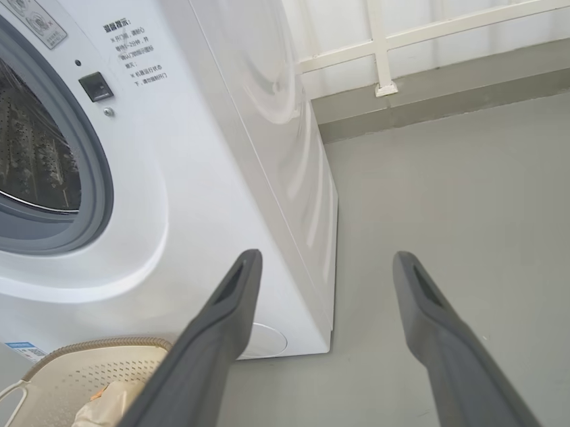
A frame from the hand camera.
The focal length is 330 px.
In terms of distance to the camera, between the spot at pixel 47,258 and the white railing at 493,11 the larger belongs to the white railing at 493,11.
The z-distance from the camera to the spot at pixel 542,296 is 440 millimetres.
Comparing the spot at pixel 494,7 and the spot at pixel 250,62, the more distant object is the spot at pixel 494,7.
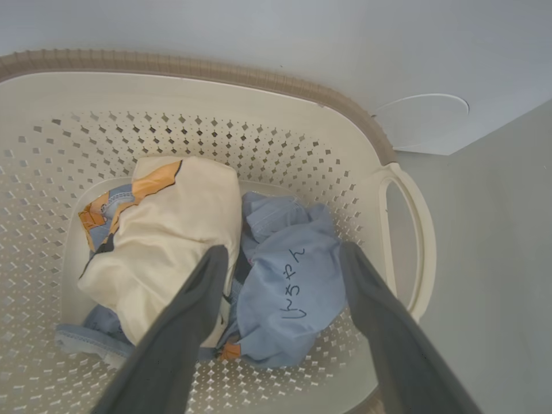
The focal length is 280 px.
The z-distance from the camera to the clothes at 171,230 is 209 millimetres.
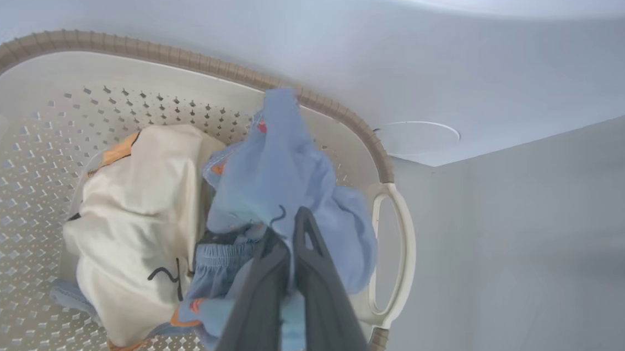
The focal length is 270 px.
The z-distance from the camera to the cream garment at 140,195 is 200 millimetres.
